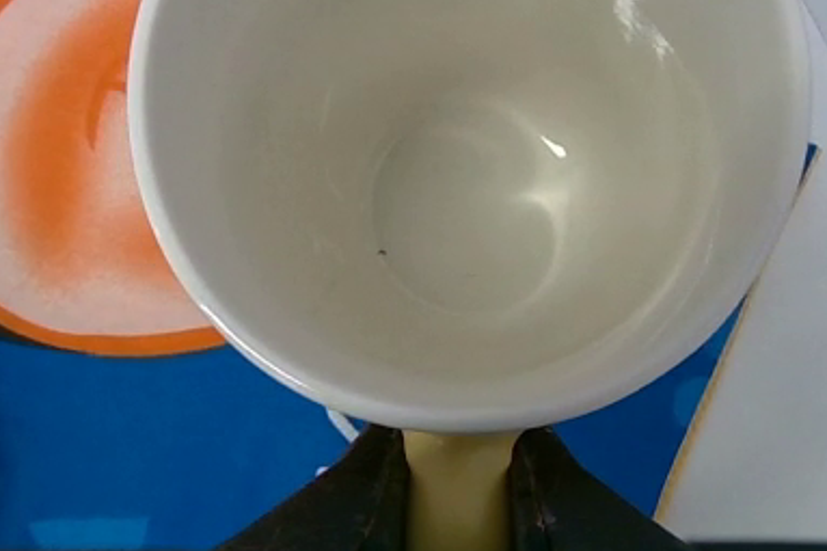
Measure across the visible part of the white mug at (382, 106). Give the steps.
Physical size: about 8.1 cm
Edges: (130, 106), (806, 106)
Apparent size = 806 - 130 = 676 px
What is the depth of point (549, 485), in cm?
9.9
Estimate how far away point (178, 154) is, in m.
0.108
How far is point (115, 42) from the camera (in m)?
0.238
